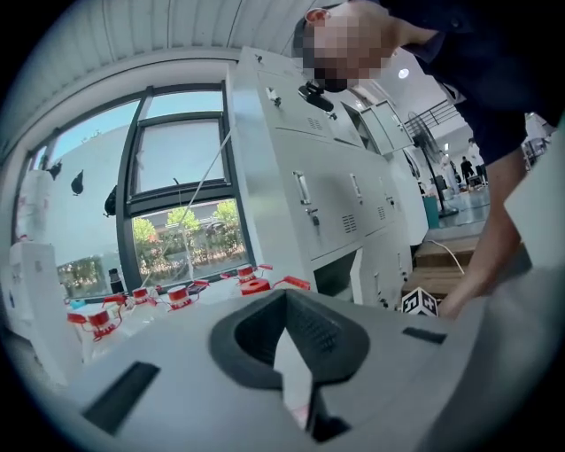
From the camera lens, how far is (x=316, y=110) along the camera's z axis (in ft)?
1.66

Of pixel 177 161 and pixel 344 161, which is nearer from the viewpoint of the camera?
pixel 344 161

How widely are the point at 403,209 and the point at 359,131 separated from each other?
2.238 feet

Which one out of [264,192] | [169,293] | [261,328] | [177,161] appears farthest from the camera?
[177,161]

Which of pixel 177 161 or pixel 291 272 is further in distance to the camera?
pixel 177 161

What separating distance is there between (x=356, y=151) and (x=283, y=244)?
23.15 inches

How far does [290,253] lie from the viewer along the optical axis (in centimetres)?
40.1

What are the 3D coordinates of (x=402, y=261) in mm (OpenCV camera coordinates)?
(720, 213, 627)

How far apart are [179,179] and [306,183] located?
3.272ft

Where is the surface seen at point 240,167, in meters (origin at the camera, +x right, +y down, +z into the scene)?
(-0.304, -0.426, 0.891)

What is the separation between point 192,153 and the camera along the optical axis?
0.90m

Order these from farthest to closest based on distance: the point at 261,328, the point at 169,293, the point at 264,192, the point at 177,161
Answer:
the point at 177,161
the point at 264,192
the point at 169,293
the point at 261,328

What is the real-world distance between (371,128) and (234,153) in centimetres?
108.9

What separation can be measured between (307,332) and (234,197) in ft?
3.45

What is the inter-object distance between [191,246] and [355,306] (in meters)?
1.06

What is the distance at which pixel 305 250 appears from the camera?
361 mm

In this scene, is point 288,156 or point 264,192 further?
point 264,192

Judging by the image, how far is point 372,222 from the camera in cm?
52.3

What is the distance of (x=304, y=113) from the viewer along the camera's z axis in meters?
0.46

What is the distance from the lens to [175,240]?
822 millimetres

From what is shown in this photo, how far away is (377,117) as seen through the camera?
686 millimetres

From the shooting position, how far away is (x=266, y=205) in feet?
1.64

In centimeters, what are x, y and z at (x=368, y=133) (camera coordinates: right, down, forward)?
(64.9, -69.5, 77.3)
